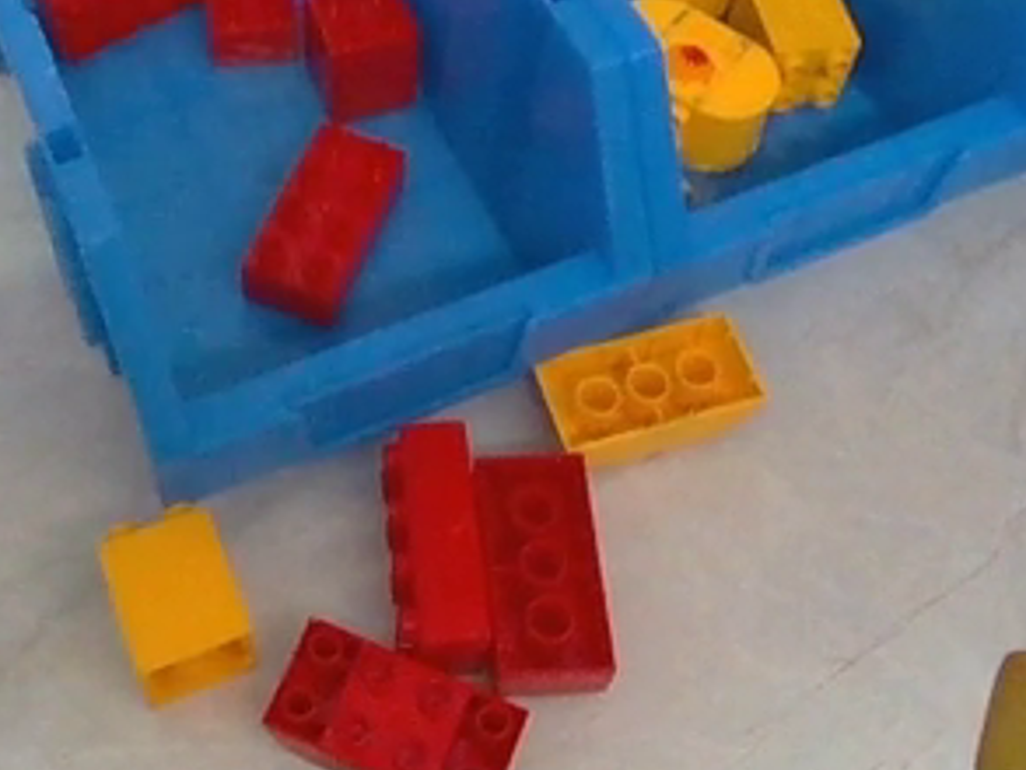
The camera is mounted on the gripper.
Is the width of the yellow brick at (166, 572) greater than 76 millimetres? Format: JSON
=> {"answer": false}
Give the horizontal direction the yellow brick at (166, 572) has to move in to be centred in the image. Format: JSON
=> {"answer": "right"}
